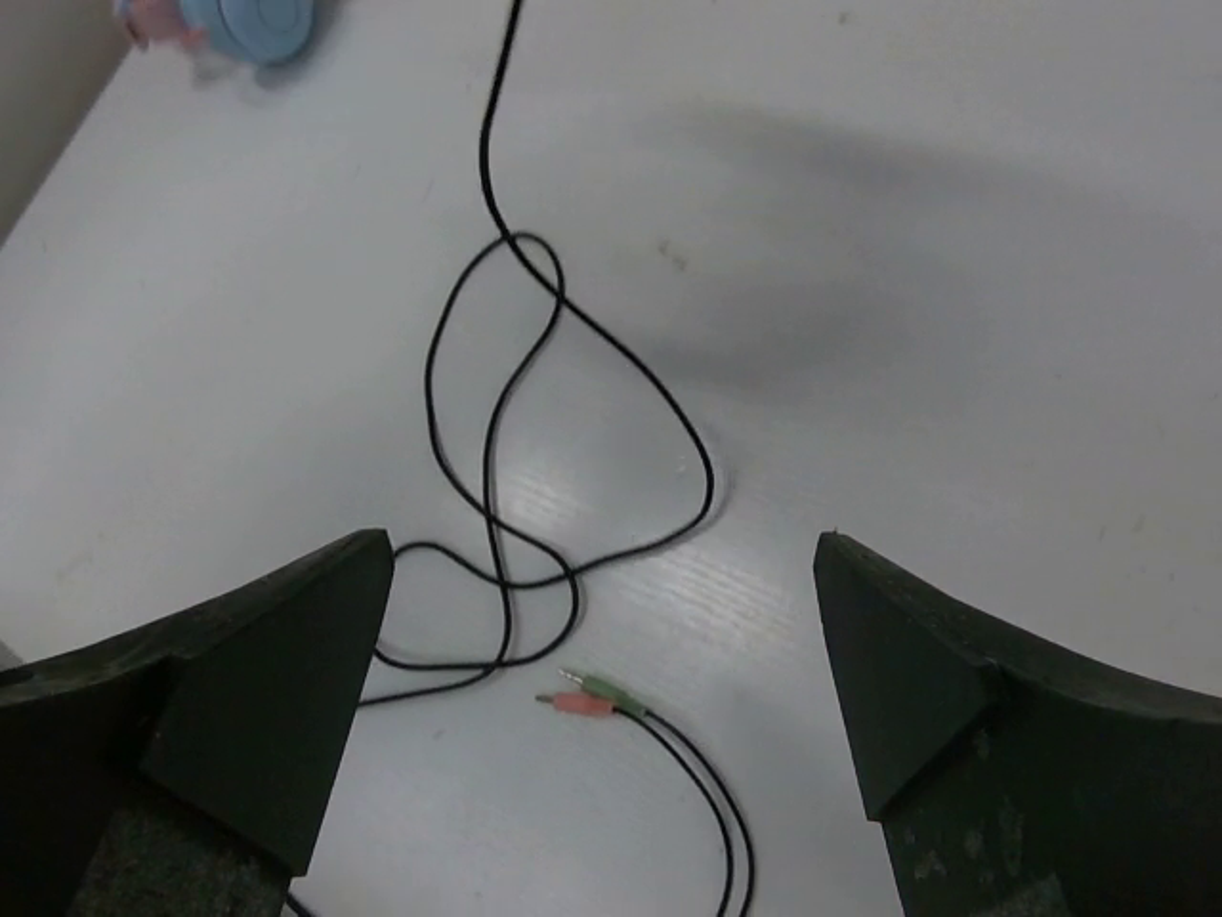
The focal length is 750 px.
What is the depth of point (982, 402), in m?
0.334
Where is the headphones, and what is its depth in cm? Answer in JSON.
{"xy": [260, 33], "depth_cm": 51.2}
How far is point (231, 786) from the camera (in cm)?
9.1
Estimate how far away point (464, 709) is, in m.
0.367
